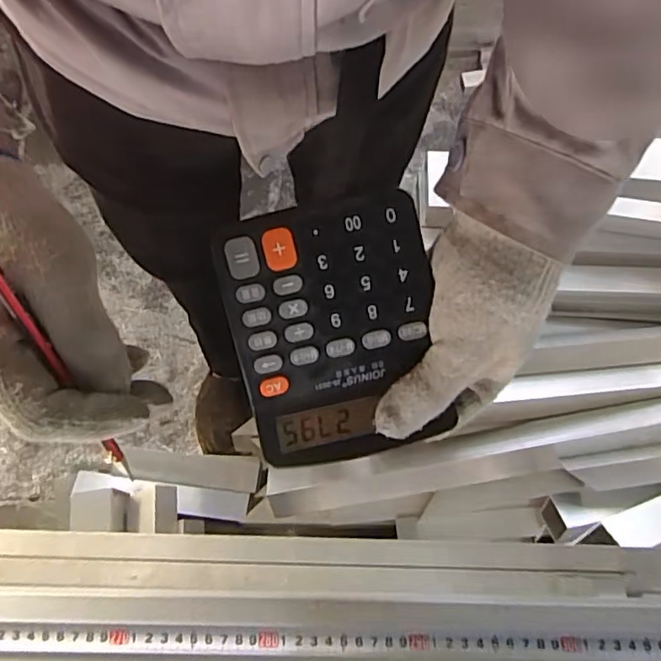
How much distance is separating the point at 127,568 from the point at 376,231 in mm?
358

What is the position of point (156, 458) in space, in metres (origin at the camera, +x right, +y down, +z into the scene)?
(-0.337, 0.248, 1.106)

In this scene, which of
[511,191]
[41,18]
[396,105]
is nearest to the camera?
[511,191]

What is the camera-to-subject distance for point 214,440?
1051 millimetres

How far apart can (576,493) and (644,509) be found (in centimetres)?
10.7

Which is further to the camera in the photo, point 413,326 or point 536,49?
point 536,49

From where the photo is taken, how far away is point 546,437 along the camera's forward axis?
2.446ft

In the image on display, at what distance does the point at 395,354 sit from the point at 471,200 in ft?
0.31

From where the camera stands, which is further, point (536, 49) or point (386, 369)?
point (536, 49)

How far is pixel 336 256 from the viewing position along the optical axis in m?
0.32

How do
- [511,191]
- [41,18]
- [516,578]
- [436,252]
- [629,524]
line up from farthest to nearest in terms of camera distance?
[629,524] > [516,578] > [41,18] > [436,252] > [511,191]

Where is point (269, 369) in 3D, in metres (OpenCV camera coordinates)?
(-0.036, 0.023, 0.332)

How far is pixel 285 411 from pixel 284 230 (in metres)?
0.11

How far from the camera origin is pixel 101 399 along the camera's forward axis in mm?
272

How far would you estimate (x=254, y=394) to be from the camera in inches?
13.27

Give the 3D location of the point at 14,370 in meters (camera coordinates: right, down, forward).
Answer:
(-0.141, 0.018, 0.258)

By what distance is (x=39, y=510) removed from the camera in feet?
3.49

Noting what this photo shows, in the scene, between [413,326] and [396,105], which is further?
[396,105]

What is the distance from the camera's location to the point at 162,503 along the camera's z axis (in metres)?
0.87

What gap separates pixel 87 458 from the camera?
3.600ft

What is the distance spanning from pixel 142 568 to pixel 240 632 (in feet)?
0.45

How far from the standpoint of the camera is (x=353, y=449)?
32.9cm

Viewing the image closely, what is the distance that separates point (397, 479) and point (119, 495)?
1.454ft
